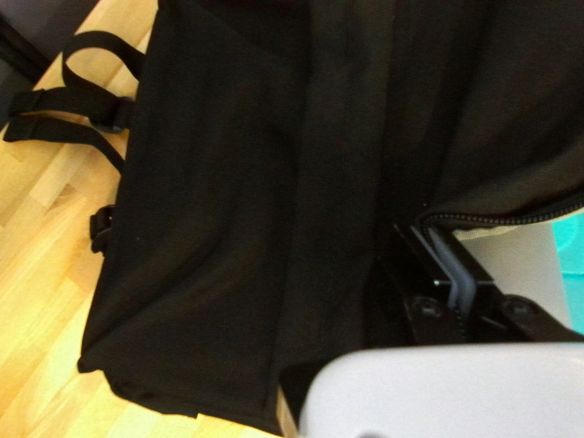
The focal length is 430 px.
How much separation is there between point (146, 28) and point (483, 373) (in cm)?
42.6

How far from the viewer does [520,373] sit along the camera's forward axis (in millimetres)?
80

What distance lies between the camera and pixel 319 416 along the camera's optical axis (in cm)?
7.2

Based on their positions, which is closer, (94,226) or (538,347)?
(538,347)

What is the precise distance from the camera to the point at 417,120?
0.21m

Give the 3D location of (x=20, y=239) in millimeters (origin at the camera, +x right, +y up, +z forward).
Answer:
(-248, -19, 368)

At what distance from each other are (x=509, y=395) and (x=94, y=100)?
367mm

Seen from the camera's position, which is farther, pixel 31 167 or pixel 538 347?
pixel 31 167

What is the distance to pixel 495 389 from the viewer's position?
0.249 ft

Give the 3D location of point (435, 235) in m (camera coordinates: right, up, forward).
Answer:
(0.048, -0.006, 0.149)

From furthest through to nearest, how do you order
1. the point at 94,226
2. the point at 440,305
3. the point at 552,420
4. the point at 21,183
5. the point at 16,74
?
1. the point at 16,74
2. the point at 21,183
3. the point at 94,226
4. the point at 440,305
5. the point at 552,420

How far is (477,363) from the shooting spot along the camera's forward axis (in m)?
0.08

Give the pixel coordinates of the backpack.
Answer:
(214, 202)

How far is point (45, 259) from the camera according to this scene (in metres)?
0.36

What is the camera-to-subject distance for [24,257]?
36.4cm

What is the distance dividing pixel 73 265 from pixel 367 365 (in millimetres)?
345

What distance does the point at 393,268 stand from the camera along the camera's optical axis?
5.73 inches
